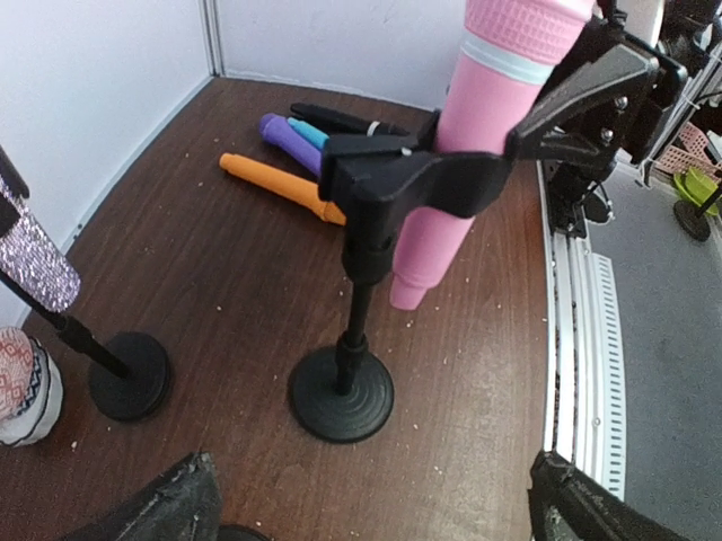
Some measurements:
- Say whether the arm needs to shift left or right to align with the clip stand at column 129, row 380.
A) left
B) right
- A) left
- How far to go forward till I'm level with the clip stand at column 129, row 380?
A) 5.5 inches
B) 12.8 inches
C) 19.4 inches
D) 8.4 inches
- D) 8.4 inches
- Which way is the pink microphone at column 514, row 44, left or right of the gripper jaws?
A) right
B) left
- A) right
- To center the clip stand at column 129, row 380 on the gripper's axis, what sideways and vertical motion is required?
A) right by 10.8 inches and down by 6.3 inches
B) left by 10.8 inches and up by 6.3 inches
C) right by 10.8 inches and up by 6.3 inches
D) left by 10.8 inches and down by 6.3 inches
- D) left by 10.8 inches and down by 6.3 inches
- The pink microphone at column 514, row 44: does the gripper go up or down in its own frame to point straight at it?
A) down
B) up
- B) up
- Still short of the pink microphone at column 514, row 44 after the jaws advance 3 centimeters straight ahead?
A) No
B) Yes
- B) Yes
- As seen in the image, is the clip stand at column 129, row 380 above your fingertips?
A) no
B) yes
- B) yes
